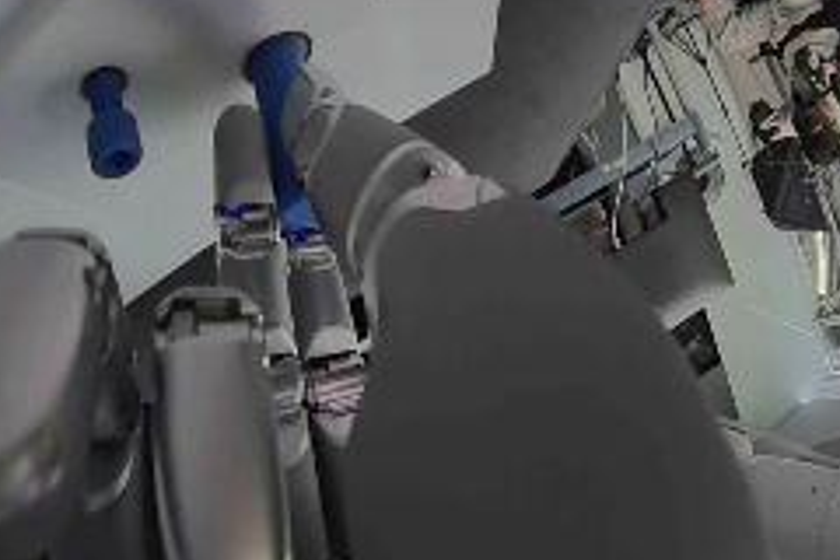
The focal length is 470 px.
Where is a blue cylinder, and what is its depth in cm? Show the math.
Position in the image: (113, 138)
Edges: (106, 67), (117, 175)
Apparent size = sqrt((117 - 106)^2 + (175 - 67)^2) = 109 px
Actual size ≈ 2.3 cm
Depth = focal length * actual size / apparent size = 470 * 2.3 / 109 = 9.9 cm
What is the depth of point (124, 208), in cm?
16.2
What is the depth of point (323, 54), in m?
0.152
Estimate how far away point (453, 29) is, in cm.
18.4
